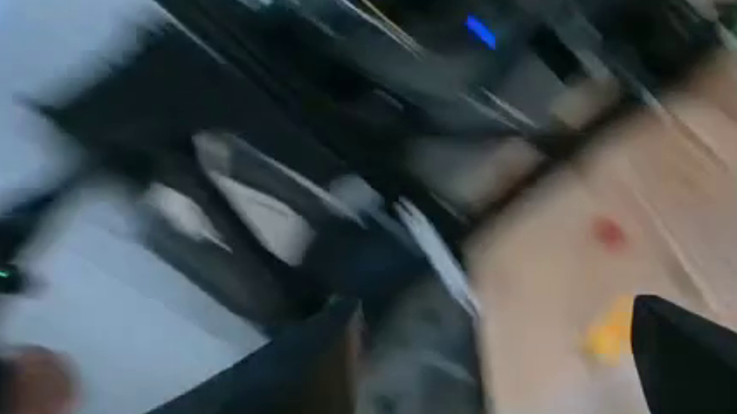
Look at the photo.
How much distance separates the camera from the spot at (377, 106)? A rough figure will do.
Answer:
0.73 m
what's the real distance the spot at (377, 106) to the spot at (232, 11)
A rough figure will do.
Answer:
0.20 m
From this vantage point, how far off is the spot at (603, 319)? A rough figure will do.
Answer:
0.50 m
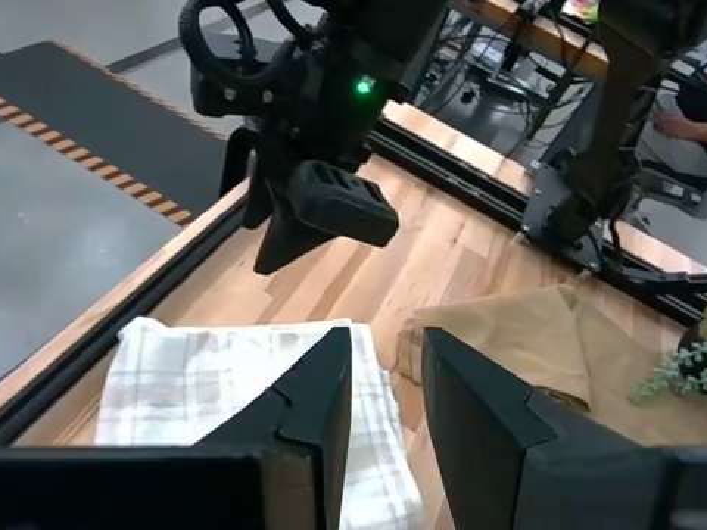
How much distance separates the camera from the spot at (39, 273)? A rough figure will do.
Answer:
1.37 m
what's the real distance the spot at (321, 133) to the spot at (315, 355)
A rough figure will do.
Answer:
0.21 m
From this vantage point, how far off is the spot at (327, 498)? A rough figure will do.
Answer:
0.07 m
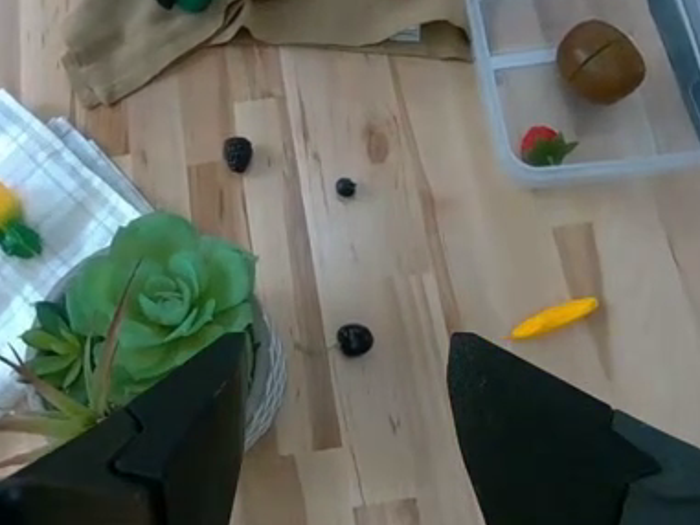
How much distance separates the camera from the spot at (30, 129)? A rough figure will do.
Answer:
0.45 m
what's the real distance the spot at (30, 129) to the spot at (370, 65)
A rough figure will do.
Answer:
0.28 m
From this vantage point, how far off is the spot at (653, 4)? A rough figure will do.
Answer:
0.51 m
